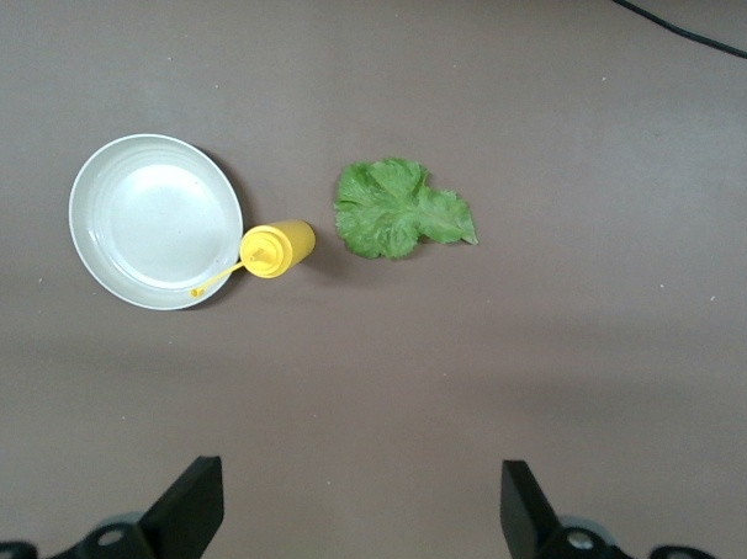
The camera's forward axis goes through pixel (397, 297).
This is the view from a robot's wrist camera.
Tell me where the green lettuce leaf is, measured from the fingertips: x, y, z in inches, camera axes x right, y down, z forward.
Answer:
(0.6, -6.3, 14.9)
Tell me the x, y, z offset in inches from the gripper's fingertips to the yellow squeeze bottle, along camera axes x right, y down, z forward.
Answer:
(-3.7, -4.0, 10.0)
